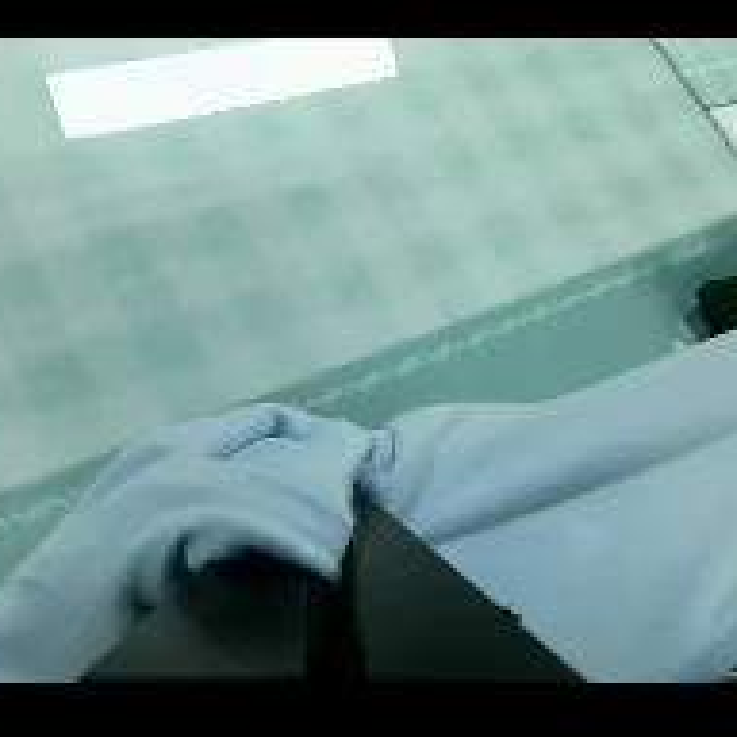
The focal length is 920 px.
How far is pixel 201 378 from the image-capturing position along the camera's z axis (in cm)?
60.8

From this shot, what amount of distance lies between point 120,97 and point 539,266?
350 mm

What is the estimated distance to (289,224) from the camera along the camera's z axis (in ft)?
2.256

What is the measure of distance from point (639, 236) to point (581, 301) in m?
0.101

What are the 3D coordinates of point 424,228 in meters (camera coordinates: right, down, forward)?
(0.044, -0.111, 0.731)

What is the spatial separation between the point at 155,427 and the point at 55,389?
66 millimetres

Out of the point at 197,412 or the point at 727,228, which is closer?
the point at 197,412

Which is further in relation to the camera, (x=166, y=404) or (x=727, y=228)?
(x=727, y=228)

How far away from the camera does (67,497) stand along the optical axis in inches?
21.38

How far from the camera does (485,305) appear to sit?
72.1cm

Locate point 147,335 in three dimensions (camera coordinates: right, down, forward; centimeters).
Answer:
(-14.6, -2.2, 60.7)

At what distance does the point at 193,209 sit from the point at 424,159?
205 mm

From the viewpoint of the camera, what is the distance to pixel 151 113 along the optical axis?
2.233ft

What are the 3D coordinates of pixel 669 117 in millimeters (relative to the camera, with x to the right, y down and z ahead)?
(285, -239, 884)

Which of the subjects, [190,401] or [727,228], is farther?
[727,228]

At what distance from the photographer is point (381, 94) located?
77.2 cm

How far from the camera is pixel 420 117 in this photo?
0.778 metres

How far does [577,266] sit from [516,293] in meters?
0.068

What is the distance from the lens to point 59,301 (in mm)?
595

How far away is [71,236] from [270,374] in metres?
0.164

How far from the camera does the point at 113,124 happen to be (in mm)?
664
